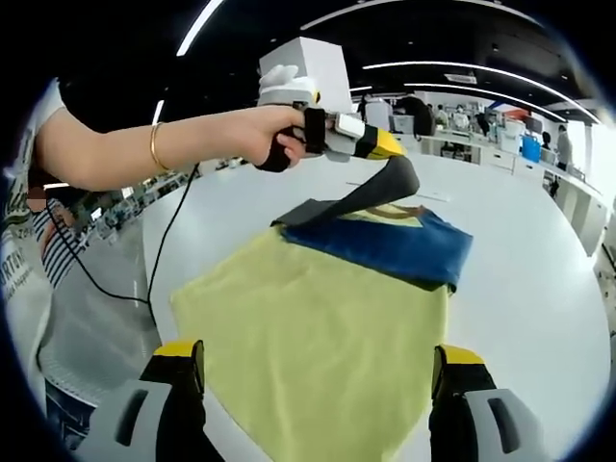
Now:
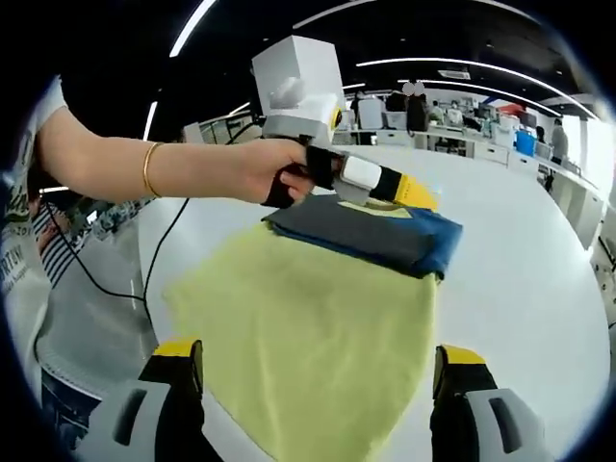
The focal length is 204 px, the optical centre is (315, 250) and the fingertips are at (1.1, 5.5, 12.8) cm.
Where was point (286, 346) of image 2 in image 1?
[297, 354]
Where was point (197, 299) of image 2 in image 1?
[205, 305]
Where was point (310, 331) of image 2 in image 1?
[322, 340]
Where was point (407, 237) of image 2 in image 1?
[419, 247]
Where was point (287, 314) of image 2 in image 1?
[298, 322]
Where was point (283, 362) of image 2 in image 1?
[294, 371]
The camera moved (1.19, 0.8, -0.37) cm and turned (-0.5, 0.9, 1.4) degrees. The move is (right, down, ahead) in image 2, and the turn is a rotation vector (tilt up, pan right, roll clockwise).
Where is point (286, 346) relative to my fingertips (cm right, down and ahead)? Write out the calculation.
Same point in image 1: (297, 354)
Lens distortion: too large to triangulate
Depth by eye ≈ 18.2 cm
Right of the camera ≈ -2.8 cm
Down from the camera ≈ 9.3 cm
From the fingertips = (right, down, depth) - fingertips = (-2.8, 9.3, 18.2) - (1.1, 5.5, 12.8) = (-3.9, 3.8, 5.4) cm
Would the fingertips close on that exact spot? no
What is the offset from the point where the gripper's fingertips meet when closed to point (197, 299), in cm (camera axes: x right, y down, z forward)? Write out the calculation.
Same point in image 1: (205, 305)
Lens distortion: too large to triangulate
Depth by eye ≈ 25.4 cm
Right of the camera ≈ -17.0 cm
Down from the camera ≈ 7.1 cm
From the fingertips = (right, down, depth) - fingertips = (-17.0, 7.1, 25.4) - (1.1, 5.5, 12.8) = (-18.1, 1.6, 12.6) cm
Would the fingertips close on that exact spot? no
